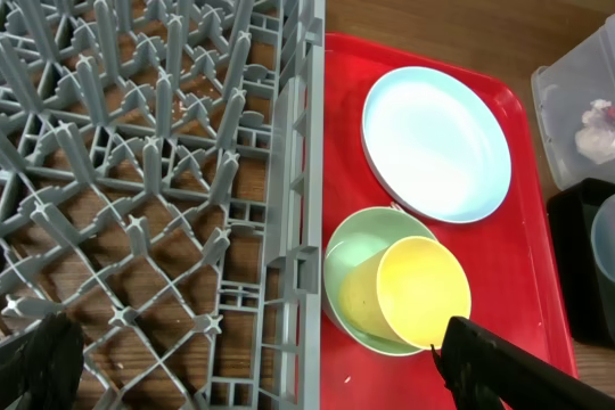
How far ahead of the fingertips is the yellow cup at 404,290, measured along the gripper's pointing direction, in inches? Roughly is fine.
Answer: Still 7 in.
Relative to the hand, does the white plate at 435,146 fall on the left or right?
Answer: Right!
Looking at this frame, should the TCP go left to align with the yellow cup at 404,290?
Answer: no
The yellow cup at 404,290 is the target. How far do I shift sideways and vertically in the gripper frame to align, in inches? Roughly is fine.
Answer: Move 5 in right and 5 in down.
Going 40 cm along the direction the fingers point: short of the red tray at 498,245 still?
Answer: no
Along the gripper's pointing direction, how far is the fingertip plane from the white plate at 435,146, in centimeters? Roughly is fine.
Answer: That'd be 33 cm.
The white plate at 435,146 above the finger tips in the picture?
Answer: Yes.
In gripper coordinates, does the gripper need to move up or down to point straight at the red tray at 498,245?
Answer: Move the gripper down.
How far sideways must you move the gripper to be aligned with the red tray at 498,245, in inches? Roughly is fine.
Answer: Around 10 in right.
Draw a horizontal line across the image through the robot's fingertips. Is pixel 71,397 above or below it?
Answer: Pixel 71,397 appears below the robot's fingertips in the image.
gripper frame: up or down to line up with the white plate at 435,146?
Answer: It's down in the gripper's frame.
